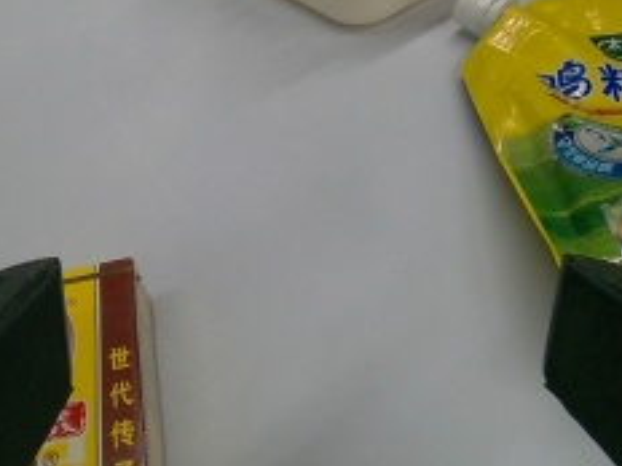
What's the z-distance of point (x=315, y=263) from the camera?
7.9 inches
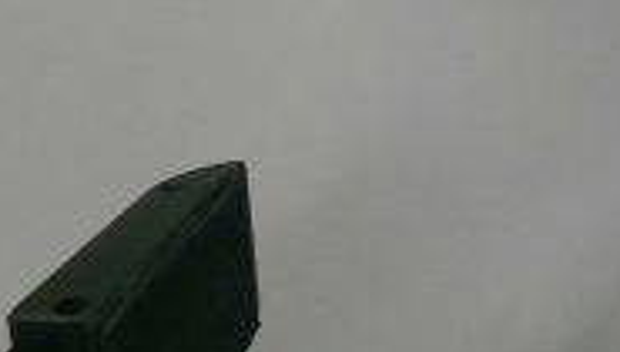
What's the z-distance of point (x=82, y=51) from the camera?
10.9 inches
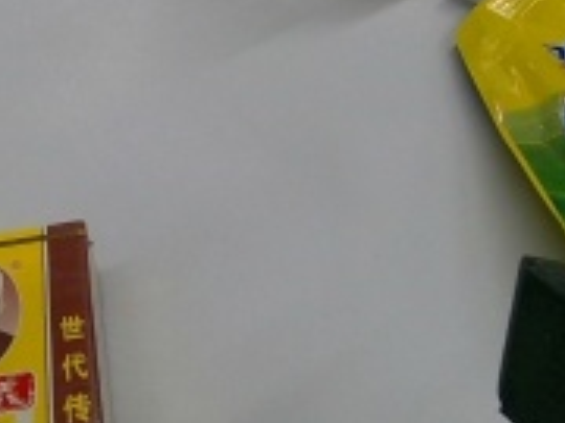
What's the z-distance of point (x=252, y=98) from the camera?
10.0 inches
